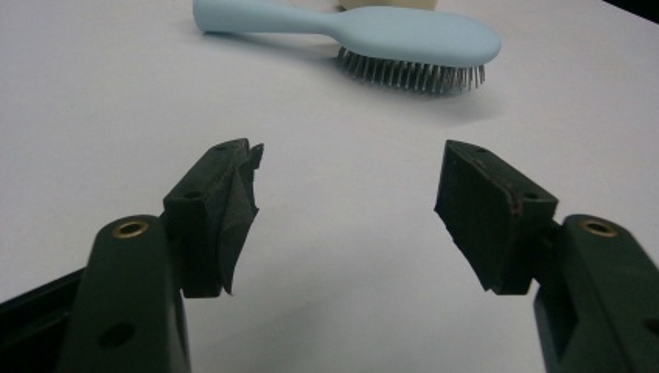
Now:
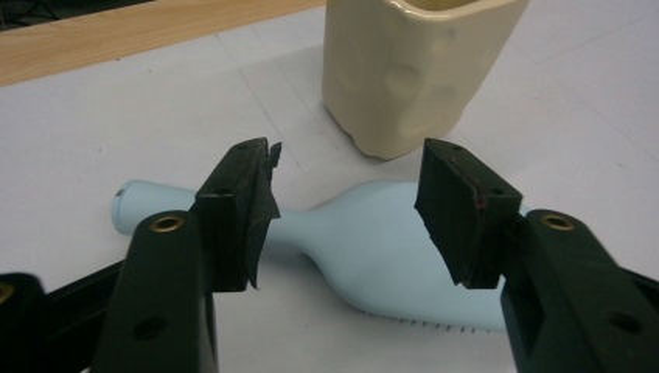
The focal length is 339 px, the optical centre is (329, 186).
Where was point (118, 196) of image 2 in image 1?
out of view
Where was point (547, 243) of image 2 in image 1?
on the gripper
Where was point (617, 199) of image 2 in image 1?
[548, 73]
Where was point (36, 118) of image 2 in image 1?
out of view
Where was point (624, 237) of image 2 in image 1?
[552, 87]
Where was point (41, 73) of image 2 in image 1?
out of view
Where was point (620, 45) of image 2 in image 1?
[552, 16]
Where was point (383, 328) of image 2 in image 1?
[376, 94]
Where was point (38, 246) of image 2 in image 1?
[128, 30]
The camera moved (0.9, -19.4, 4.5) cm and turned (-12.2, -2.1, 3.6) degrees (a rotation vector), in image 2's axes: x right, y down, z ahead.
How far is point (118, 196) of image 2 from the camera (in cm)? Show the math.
In image 1: out of view, so can't triangulate
Depth by eye ≈ 17.0 cm
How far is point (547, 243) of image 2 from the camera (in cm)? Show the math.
In image 1: it moves with the camera, so can't triangulate
Depth by eye ≈ 6.8 cm
